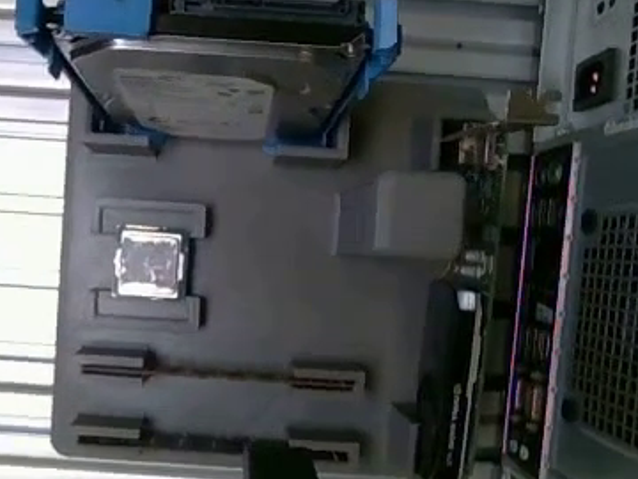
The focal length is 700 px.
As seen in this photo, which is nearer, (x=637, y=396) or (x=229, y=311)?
(x=637, y=396)

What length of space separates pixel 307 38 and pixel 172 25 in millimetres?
42

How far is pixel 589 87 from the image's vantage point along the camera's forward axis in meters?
0.36

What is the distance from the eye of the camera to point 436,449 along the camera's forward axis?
1.014ft

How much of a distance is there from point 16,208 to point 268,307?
0.14 metres

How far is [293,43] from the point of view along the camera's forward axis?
22.0cm

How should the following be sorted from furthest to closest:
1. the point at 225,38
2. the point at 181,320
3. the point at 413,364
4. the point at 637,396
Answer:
the point at 413,364
the point at 181,320
the point at 637,396
the point at 225,38

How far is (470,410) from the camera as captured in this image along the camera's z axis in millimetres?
304

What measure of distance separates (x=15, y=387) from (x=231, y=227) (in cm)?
14.4

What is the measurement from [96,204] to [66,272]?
39mm

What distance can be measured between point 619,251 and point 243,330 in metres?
0.18

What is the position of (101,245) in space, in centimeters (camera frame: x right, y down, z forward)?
(-11.1, 0.3, 34.8)

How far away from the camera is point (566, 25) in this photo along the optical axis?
383mm

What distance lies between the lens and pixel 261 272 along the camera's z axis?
36.3cm

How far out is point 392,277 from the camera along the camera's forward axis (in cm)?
37.3

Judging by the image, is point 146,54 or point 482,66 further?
point 482,66

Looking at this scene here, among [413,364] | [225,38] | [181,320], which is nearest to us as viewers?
[225,38]

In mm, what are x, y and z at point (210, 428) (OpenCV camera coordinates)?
(-57, 99, 358)

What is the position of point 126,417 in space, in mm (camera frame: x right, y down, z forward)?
(-99, 92, 349)

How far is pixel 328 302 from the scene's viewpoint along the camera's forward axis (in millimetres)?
368

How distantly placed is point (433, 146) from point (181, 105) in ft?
0.40

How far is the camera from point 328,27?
22.1 centimetres

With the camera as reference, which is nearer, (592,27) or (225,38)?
(225,38)
